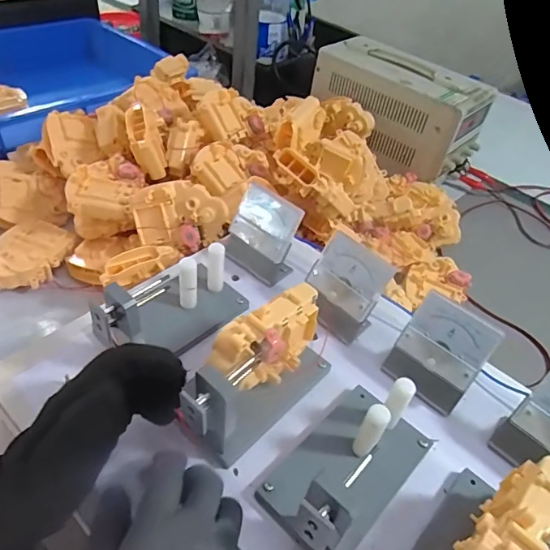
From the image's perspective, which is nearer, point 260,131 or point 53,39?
point 260,131

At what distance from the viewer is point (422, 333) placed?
36.7 cm

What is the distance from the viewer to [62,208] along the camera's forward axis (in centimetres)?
58.4

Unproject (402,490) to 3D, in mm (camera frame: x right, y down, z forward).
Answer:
(90, 151, 323)

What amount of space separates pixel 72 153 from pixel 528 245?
0.77 meters

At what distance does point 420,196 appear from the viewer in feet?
2.09

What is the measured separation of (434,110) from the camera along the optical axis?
2.168ft

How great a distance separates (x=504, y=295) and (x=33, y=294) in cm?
78.7

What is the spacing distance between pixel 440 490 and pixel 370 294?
0.15 m

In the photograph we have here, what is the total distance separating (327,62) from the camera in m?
0.74

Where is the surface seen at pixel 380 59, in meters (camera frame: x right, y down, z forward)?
(0.166, -0.340, 0.728)

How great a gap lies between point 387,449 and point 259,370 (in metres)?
0.11

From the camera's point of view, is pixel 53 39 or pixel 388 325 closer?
pixel 388 325

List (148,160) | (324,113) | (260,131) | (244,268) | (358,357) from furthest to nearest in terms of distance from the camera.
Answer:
(324,113) > (260,131) > (148,160) > (244,268) > (358,357)

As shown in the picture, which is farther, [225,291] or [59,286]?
[59,286]

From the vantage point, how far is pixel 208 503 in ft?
0.85

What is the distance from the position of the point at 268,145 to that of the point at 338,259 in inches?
10.07

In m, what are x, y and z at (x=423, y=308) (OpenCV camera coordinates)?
(0.119, 0.027, 0.369)

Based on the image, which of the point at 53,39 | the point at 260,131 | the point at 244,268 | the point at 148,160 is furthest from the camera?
the point at 53,39

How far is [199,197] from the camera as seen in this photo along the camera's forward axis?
0.47 m

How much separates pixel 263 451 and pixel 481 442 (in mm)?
171

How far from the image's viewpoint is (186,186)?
0.48 meters

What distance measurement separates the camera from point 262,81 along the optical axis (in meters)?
0.83
